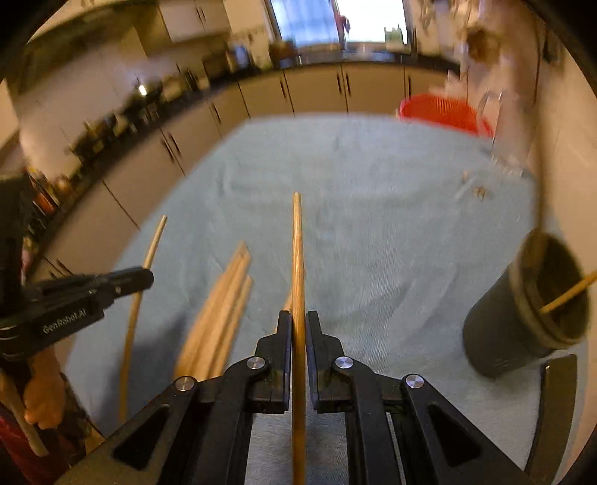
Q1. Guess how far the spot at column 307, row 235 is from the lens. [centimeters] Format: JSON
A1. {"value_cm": 24.5}

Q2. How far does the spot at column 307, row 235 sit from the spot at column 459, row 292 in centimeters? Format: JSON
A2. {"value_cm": 16.8}

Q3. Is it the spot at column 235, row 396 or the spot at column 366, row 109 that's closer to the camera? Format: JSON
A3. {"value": "spot at column 235, row 396"}

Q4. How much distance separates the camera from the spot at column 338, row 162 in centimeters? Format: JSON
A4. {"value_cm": 32.3}

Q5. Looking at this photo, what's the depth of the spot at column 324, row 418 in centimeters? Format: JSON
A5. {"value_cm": 13.6}

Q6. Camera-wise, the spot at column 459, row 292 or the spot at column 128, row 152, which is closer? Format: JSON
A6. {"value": "spot at column 459, row 292"}

